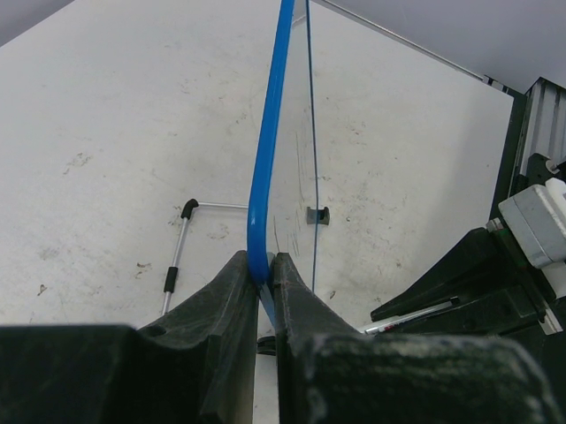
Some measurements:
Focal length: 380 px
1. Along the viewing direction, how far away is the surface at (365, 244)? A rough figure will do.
47 cm
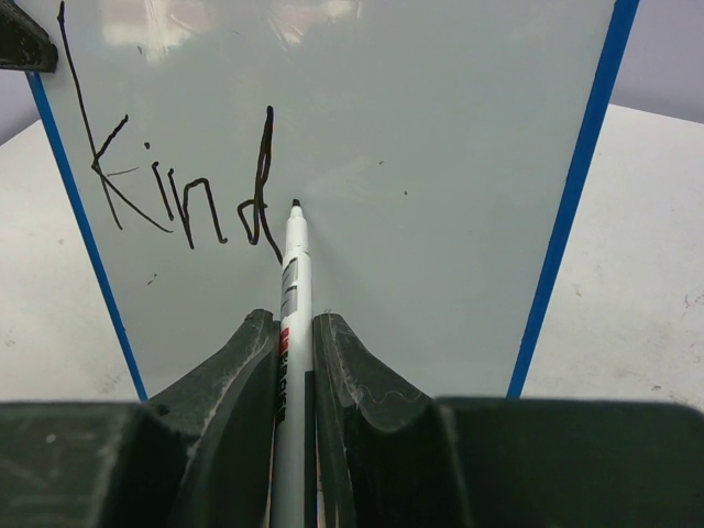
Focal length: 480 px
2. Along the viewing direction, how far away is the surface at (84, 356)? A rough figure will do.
39 cm
